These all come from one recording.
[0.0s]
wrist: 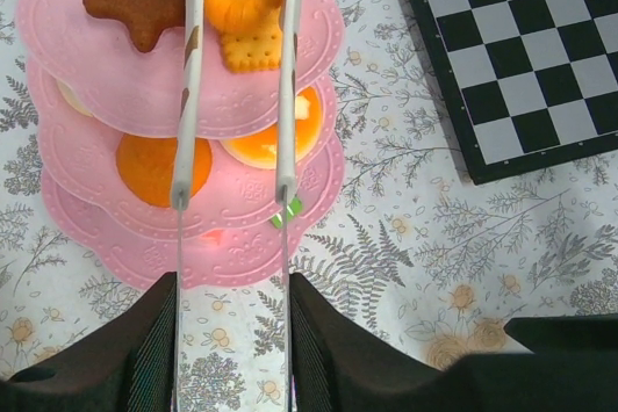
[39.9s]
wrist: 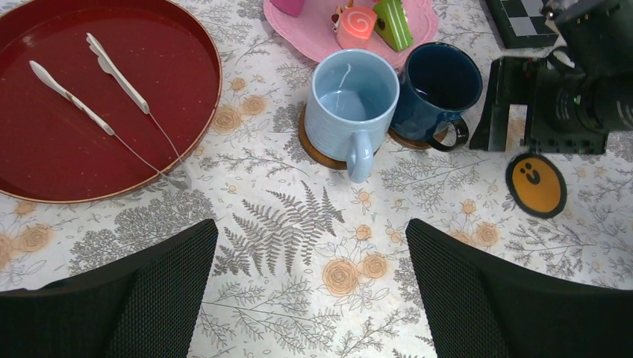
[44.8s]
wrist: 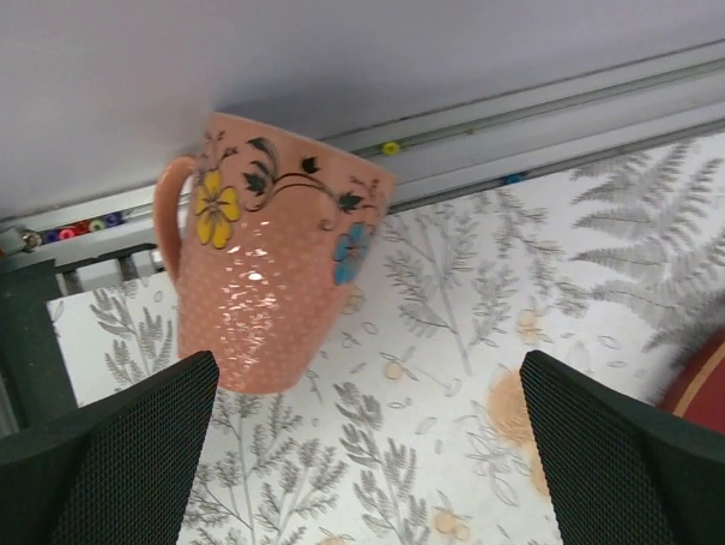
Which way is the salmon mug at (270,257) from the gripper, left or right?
Going by the photo, left.
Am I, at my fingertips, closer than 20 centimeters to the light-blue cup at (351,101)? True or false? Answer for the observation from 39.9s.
False.
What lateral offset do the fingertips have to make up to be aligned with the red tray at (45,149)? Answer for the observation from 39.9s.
31.2 centimeters to the left, approximately.
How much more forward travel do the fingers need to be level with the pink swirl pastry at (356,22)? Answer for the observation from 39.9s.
About 36.1 centimeters.
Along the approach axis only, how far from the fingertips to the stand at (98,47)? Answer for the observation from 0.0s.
Around 12.2 centimeters forward.
